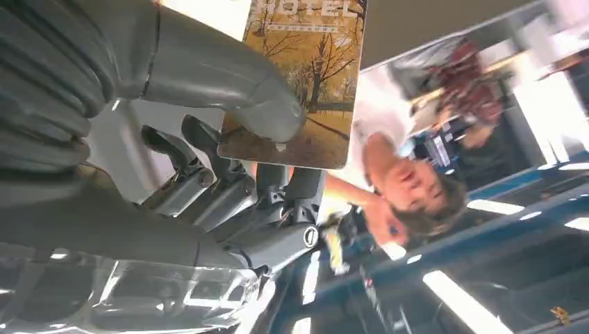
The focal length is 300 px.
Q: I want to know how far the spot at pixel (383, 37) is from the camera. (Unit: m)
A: roughly 0.284 meters
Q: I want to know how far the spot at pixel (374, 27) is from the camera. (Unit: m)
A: roughly 0.289 meters
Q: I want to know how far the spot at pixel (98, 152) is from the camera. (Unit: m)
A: roughly 1.215 meters
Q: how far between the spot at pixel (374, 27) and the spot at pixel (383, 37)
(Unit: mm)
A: roughly 14 millimeters
